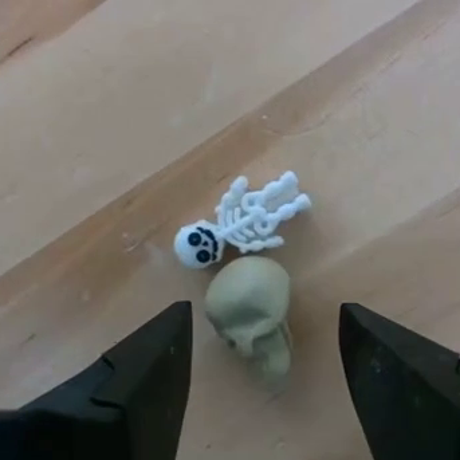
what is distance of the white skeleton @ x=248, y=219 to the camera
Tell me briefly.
Roughly 4.2 in from the viewpoint.
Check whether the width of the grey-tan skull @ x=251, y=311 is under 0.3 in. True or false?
False.
